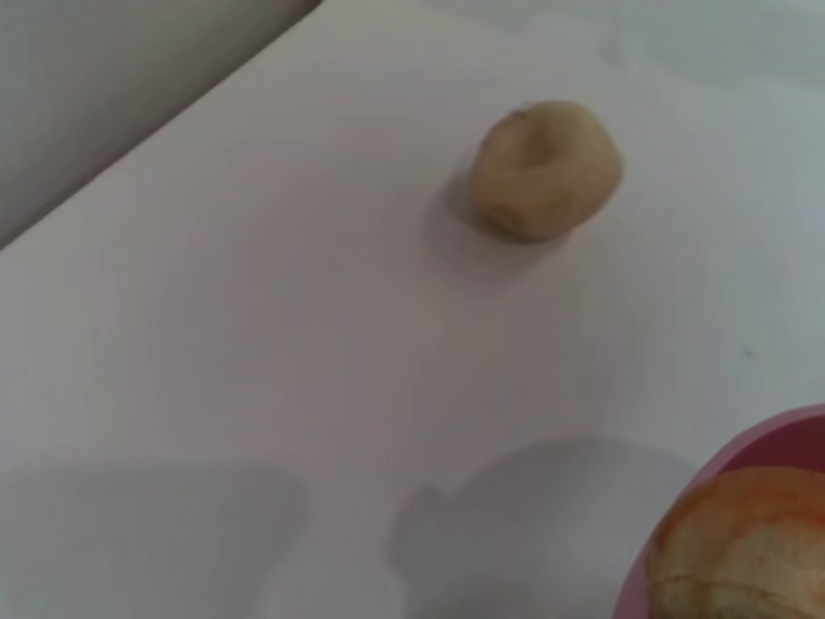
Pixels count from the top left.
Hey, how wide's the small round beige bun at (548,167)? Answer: 59 mm.
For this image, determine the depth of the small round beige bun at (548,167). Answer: 310 mm.
